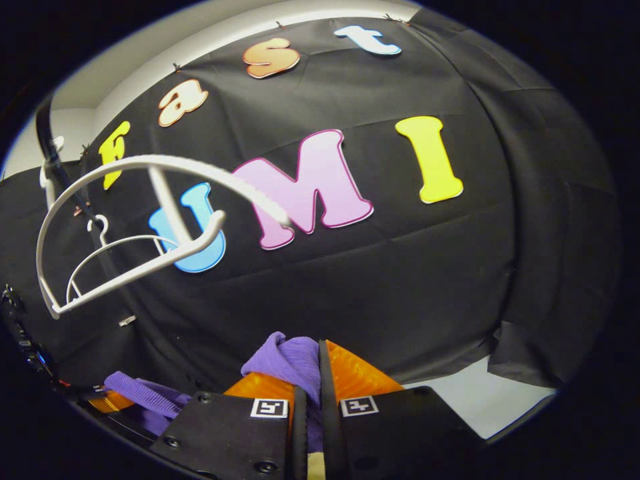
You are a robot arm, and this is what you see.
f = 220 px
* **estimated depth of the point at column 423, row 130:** 47.9 cm.
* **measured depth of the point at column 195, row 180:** 56.5 cm.
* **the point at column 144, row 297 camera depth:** 68.0 cm.
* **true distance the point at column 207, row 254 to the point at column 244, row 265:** 14.0 cm.
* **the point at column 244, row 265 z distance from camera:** 61.9 cm.
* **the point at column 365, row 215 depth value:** 55.3 cm.
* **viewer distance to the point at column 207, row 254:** 62.2 cm.
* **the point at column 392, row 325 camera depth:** 65.4 cm.
